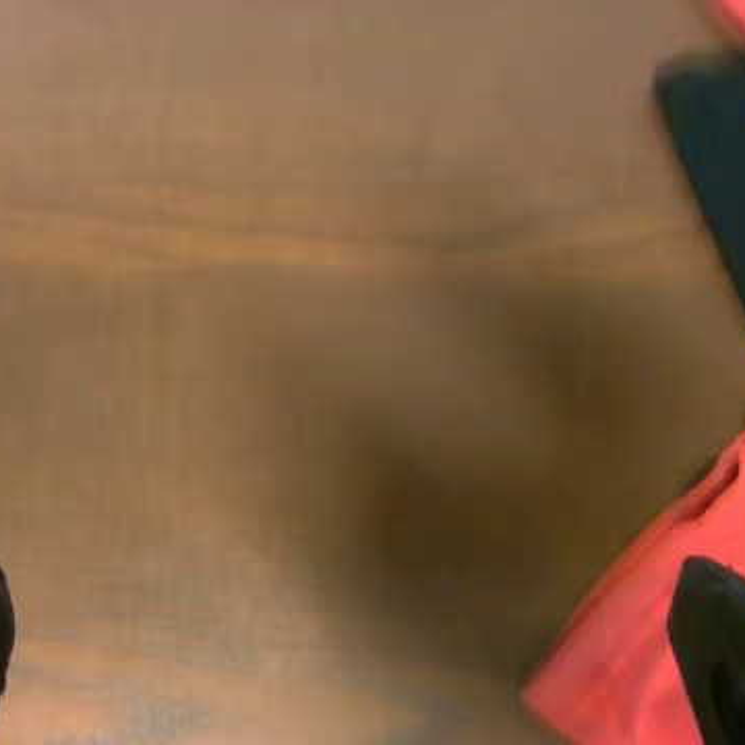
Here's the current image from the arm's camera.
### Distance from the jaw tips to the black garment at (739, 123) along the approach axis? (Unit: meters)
Approx. 0.285 meters.

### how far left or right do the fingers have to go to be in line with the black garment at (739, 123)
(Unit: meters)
Close to 0.201 meters right.

